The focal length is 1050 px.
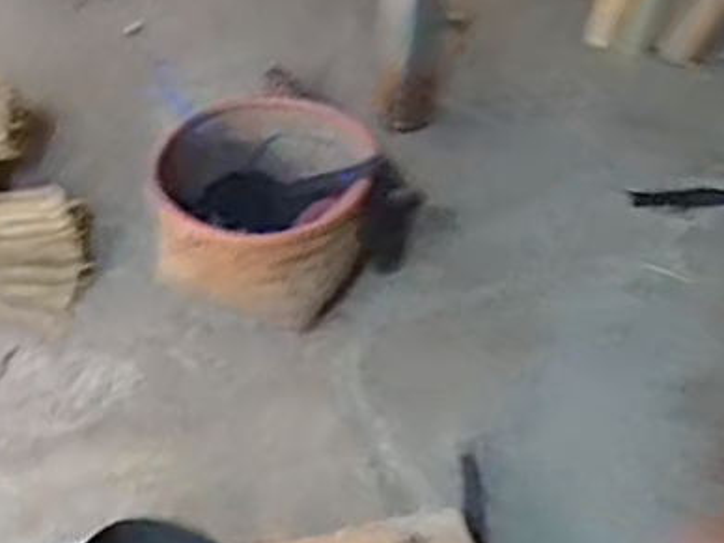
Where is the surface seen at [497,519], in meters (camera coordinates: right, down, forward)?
(0.104, 0.196, 0.837)

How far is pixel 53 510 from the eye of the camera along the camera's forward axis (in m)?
0.831

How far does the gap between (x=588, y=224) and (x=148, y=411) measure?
1.608 feet

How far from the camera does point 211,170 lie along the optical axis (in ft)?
3.471

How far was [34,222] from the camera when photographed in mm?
1019

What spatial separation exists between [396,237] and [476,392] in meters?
0.203

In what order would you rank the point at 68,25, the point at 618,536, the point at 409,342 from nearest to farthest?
the point at 618,536, the point at 409,342, the point at 68,25

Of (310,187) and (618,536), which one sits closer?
(618,536)

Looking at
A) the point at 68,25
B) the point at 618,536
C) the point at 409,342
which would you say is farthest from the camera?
the point at 68,25

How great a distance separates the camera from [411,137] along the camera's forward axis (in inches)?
46.58

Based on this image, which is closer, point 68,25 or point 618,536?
point 618,536

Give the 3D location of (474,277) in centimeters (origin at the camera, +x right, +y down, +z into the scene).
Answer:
(10.7, 0.6, 103.7)

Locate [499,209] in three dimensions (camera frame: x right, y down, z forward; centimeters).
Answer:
(13.8, -6.3, 111.1)

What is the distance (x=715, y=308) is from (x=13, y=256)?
0.686m

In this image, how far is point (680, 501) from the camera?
87.9 centimetres

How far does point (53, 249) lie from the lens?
1.009m

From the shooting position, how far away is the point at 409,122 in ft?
4.056

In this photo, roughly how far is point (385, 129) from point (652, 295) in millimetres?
335

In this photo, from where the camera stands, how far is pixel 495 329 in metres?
0.999

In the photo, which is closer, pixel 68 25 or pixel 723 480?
pixel 723 480

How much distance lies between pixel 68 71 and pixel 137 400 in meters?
0.661

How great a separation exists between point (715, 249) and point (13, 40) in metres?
0.929

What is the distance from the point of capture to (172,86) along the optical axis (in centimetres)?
124.7
